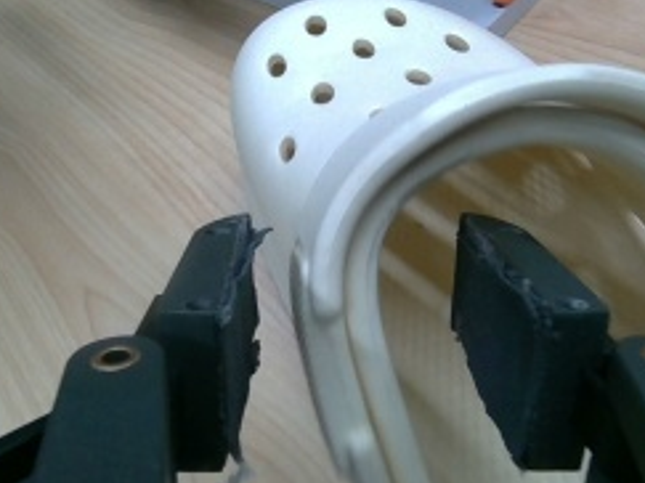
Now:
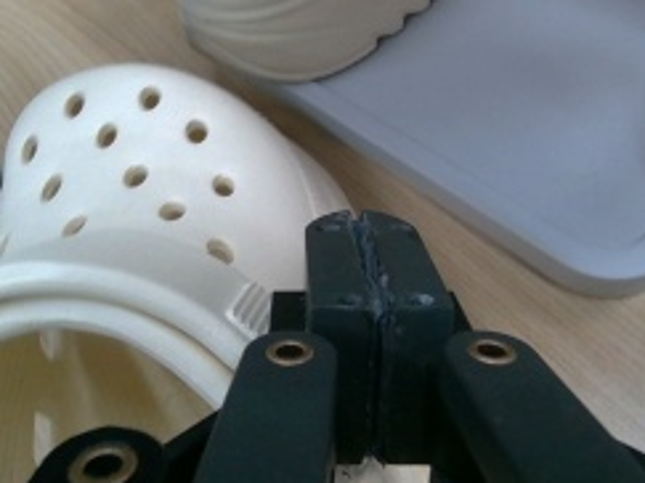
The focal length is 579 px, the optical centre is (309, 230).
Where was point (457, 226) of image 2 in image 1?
hidden
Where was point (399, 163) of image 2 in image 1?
hidden
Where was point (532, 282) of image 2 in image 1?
hidden
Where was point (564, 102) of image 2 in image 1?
out of view
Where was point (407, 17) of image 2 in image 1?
out of view
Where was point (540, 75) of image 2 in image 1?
out of view
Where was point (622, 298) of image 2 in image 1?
hidden
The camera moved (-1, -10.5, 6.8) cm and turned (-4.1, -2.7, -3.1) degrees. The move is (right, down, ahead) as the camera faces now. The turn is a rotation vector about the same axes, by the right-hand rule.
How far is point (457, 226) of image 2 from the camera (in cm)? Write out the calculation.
Match in image 1: hidden, so can't triangulate
Depth ≈ 19.5 cm
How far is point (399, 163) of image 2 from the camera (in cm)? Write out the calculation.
Match in image 1: hidden, so can't triangulate
Depth ≈ 20.5 cm
